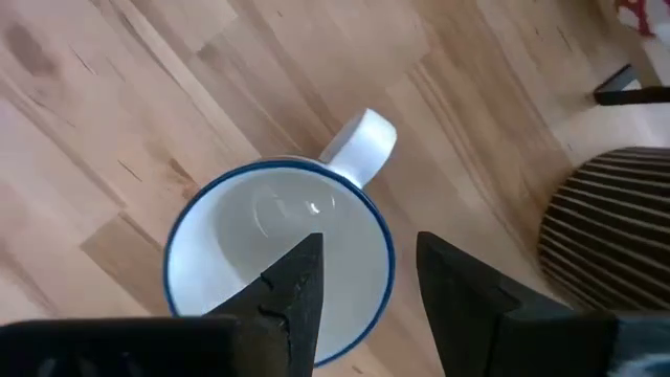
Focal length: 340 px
<question>Where is the white handle left-right relative to the gripper fingers, and how far?</question>
<answer>6 millimetres left</answer>
<question>Tell me whether the white handle is above or below the gripper axis in the wrist view, and how far.
[A] 23 millimetres up [B] 23 millimetres down</question>
<answer>A</answer>
<question>Forward distance along the tool axis, fingertips to the white handle?
[A] 9 millimetres [B] 16 millimetres [C] 29 millimetres</question>
<answer>C</answer>
